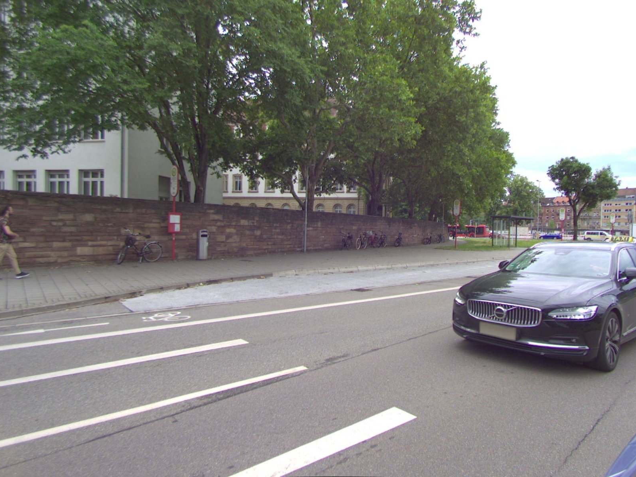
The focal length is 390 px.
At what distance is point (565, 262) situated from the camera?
284 inches

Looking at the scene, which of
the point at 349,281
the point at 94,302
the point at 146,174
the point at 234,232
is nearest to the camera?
the point at 94,302

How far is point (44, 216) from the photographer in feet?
41.6

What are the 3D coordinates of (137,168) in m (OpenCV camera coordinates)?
(-10.19, -3.80, 22.82)

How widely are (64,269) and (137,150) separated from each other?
12.3 m

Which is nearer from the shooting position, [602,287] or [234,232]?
[602,287]

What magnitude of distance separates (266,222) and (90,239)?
7.74 meters

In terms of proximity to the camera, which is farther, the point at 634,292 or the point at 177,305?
the point at 177,305

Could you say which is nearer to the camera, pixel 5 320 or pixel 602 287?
pixel 602 287

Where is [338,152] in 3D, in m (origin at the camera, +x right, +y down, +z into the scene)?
(1.05, -4.15, 19.67)

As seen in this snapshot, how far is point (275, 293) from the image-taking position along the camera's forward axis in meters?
10.3

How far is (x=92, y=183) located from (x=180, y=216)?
49.2 feet

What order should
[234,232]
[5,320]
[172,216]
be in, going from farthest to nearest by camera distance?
1. [234,232]
2. [172,216]
3. [5,320]

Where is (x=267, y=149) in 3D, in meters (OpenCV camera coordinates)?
(-2.34, -3.99, 18.44)

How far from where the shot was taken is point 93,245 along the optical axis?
1372 cm

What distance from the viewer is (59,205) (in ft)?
42.6

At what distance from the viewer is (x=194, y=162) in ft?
61.2

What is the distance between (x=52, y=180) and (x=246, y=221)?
13398mm

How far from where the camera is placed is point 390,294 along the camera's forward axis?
10276 mm

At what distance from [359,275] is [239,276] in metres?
4.38

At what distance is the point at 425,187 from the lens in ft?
119

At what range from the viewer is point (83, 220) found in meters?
13.5

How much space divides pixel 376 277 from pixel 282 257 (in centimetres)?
527
